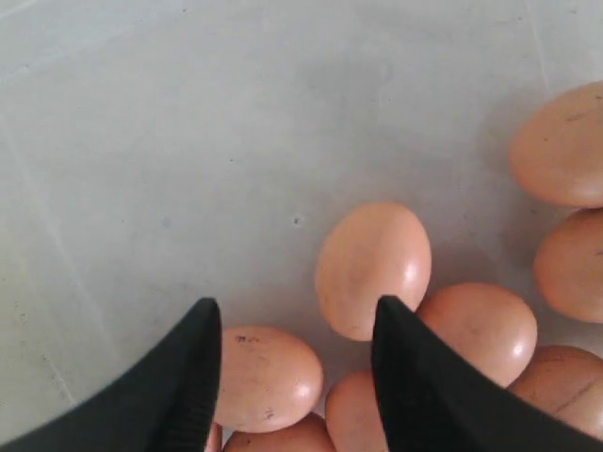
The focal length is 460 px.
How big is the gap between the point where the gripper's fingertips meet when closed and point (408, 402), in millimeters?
37

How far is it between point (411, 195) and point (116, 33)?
0.148m

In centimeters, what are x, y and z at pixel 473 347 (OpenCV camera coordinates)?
(6.3, 5.1, 16.9)

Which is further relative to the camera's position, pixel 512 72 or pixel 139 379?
pixel 512 72

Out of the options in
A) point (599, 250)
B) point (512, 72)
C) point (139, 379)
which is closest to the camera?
point (139, 379)

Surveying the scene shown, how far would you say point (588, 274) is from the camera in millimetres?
162

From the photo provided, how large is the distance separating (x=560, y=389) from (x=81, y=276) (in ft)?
0.712

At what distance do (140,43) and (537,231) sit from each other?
191 mm

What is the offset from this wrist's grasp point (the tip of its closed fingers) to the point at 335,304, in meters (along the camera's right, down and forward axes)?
(0.014, 0.004, 0.052)

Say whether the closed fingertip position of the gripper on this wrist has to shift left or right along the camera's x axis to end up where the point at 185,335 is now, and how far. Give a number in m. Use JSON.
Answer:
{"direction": "left", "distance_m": 0.023}

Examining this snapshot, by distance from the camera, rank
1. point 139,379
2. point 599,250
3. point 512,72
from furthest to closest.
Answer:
point 512,72, point 599,250, point 139,379

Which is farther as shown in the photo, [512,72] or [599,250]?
[512,72]

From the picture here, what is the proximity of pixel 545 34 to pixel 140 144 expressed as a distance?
0.583 feet

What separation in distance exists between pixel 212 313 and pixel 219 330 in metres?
0.012

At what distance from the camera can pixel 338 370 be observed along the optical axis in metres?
0.227

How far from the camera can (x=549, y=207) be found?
0.651 ft

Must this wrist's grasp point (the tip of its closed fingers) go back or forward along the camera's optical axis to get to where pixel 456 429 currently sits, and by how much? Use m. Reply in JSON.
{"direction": "back", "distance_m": 0.055}

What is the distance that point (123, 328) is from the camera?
23.7 centimetres

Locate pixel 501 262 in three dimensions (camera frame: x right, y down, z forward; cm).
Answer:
(8.9, 2.5, 20.7)

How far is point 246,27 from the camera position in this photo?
0.199 metres

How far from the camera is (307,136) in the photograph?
0.676 ft

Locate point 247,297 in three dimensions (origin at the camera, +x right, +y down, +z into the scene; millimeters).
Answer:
(-26, 44, 226)

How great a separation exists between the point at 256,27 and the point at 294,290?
0.120 metres

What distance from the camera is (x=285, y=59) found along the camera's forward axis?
200mm

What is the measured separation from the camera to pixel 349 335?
176mm

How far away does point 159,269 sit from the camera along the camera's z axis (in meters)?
0.228
